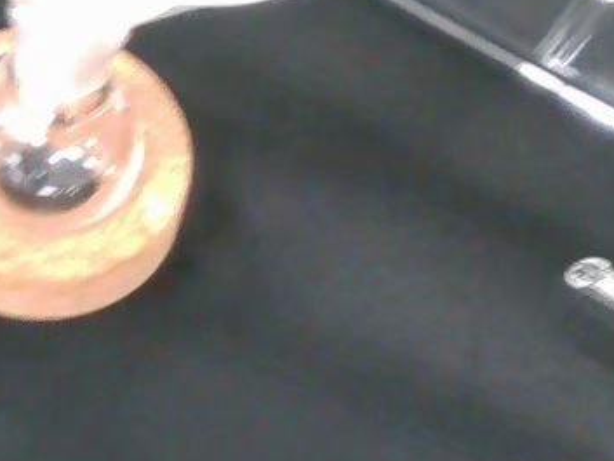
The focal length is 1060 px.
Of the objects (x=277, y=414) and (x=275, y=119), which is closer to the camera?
(x=277, y=414)

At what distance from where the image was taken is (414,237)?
0.354 metres

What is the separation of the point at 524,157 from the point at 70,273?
0.172 meters

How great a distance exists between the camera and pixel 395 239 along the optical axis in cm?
35.2

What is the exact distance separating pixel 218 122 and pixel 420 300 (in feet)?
0.290

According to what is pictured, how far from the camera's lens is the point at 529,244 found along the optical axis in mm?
363

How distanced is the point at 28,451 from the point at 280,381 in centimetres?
7.4

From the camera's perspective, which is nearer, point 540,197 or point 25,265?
point 25,265

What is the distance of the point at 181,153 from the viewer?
1.004 ft

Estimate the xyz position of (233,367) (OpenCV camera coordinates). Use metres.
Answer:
(-0.022, 0.042, 0.321)

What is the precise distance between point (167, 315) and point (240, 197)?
1.86 inches

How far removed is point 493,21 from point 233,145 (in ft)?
0.379

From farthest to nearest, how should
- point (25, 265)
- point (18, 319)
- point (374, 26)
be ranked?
point (374, 26) → point (18, 319) → point (25, 265)

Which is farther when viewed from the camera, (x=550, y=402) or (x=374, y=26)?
(x=374, y=26)

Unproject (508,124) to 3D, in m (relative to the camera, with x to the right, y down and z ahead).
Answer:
(0.073, -0.038, 0.382)

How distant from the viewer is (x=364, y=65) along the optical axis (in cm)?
37.9

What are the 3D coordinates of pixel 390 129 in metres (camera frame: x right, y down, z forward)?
(0.029, -0.035, 0.370)

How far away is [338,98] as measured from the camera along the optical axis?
0.370m

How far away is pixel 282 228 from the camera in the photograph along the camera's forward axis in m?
0.344

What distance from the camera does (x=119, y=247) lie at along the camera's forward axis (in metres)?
0.290

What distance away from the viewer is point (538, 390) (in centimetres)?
34.1

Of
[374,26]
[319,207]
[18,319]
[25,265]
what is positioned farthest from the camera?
[374,26]

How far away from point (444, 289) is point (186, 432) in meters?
0.097
